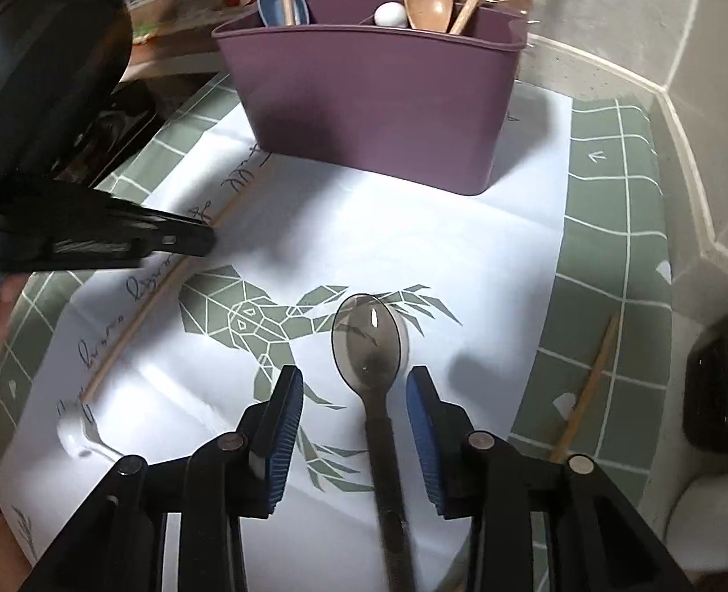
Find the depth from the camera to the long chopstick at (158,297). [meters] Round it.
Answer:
0.20 meters
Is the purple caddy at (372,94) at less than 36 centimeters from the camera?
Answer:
Yep
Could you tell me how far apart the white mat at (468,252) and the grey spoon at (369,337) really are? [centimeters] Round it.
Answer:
8 centimeters
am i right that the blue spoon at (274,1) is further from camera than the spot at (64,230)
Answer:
Yep
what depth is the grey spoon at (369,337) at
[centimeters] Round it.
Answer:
18 centimeters
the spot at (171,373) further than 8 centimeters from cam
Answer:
Yep
